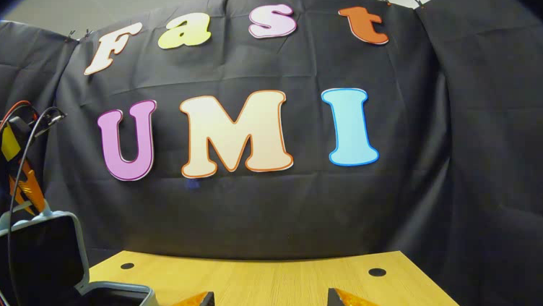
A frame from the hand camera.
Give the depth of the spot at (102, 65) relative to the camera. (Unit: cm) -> 83.2 centimetres.
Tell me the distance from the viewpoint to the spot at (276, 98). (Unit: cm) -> 79.5 centimetres.
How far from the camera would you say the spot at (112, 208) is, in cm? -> 75.1 centimetres.
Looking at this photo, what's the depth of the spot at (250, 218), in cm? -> 73.8 centimetres.
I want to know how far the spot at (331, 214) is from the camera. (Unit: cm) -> 73.1 centimetres.
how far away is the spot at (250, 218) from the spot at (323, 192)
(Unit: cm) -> 26.7 centimetres.
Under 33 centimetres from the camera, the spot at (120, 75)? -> Nope.
